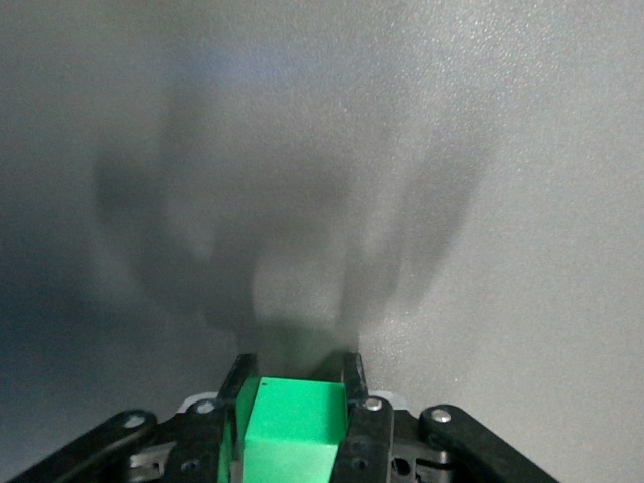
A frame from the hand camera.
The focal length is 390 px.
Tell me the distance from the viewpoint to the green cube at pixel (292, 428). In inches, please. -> The range from the camera to the green cube at pixel (292, 428) is 5.2 inches.
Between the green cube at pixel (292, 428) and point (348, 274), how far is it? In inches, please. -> The Euclidean distance from point (348, 274) to the green cube at pixel (292, 428) measures 2.3 inches.
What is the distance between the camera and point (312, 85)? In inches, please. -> Point (312, 85) is at a depth of 5.4 inches.
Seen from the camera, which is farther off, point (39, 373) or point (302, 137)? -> In this photo, of point (39, 373) and point (302, 137), the more distant one is point (39, 373).
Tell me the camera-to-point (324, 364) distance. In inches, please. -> From where the picture was taken, point (324, 364) is about 6.6 inches away.
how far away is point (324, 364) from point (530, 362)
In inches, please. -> The distance separating point (530, 362) and point (324, 364) is roughly 3.4 inches.
